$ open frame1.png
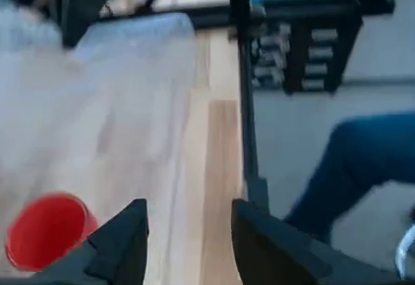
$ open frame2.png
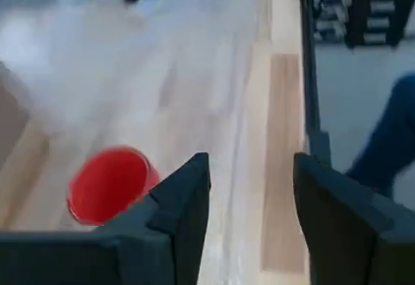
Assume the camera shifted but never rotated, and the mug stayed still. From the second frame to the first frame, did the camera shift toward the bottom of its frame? no
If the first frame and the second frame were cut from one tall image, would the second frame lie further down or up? down
